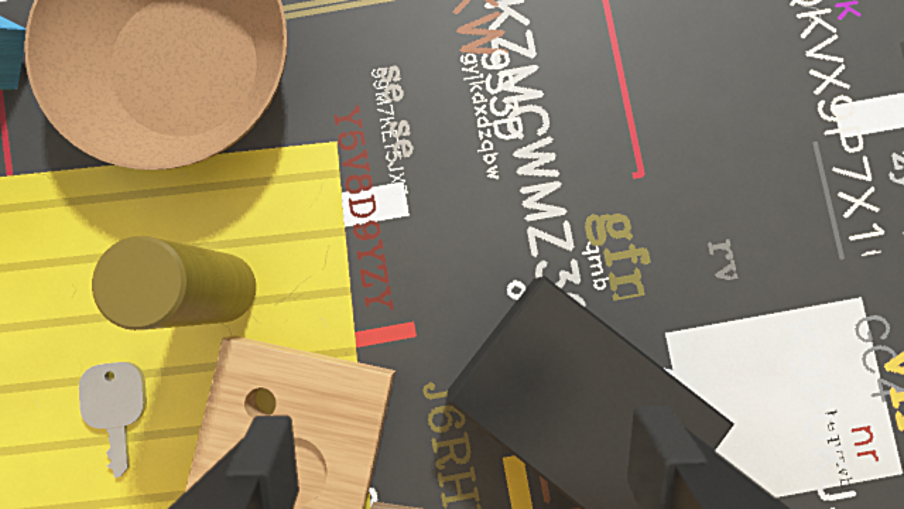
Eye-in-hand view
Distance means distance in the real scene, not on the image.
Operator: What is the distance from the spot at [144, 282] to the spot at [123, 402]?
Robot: 88mm
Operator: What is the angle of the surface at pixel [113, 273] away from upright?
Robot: 90°
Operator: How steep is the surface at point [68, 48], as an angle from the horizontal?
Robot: 49°
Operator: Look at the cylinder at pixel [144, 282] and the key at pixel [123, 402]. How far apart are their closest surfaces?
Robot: 32mm
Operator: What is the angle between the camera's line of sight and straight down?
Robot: 5°
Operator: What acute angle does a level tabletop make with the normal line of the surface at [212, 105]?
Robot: 90°
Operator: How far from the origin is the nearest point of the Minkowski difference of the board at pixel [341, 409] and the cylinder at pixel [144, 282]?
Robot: 6mm
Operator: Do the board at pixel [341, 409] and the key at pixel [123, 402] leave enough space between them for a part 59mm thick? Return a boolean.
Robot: false
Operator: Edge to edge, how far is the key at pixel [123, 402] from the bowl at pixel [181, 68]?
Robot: 78mm
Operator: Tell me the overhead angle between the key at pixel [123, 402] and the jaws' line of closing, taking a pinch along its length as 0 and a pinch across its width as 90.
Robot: 85°
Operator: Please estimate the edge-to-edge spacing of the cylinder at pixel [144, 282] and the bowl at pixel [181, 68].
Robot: 31mm
